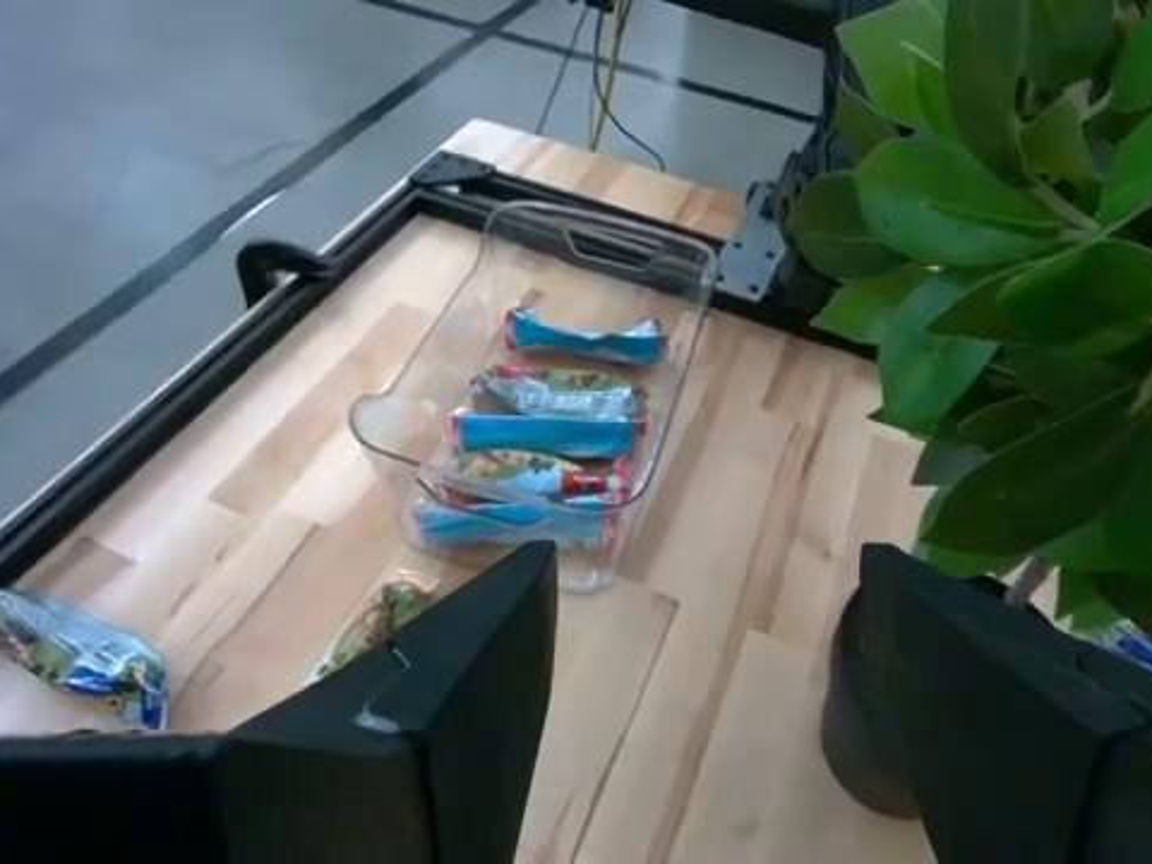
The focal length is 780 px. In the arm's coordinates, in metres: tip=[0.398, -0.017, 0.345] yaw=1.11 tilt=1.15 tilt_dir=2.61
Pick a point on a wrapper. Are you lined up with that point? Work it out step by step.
Wrapper: at (73, 649)
Spot straight below the gripper: below the image
Offset right in the image ≈ -0.265 m
Offset up in the image ≈ 0.147 m
Image right, in the arm's axes = (cos(yaw), sin(yaw)) = (cos(1.11), sin(1.11)) = (0.445, 0.896)
Image up, in the arm's axes = (-sin(yaw), cos(yaw)) = (-0.896, 0.445)
Move = offset right × image right + offset up × image up = -0.265 × (0.445, 0.896) + 0.147 × (-0.896, 0.445) = (-0.250, -0.172) m
Goal = tip + move = (0.398, -0.017) + (-0.250, -0.172) = (0.148, -0.189) m
Length of the move = √((-0.250)² + (-0.172)²) = 0.303 m
Lined up (within 0.02 m)? 0.303 ≥ 0.02, so no
